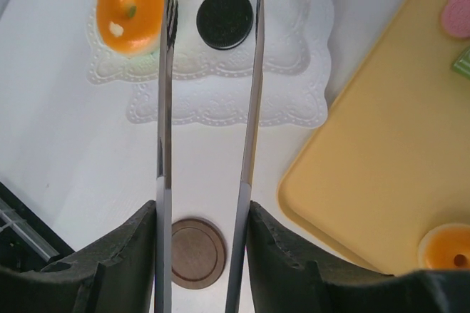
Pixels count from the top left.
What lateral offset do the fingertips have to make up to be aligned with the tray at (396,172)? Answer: Right by 20.7 cm
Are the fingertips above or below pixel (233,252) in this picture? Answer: Above
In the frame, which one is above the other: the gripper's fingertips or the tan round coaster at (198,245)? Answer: The gripper's fingertips
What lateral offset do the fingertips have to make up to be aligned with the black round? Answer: Right by 1.5 cm
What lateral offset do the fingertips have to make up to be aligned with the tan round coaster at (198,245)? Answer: Left by 0.8 cm
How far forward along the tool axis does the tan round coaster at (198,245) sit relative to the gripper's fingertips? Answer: 9.0 cm
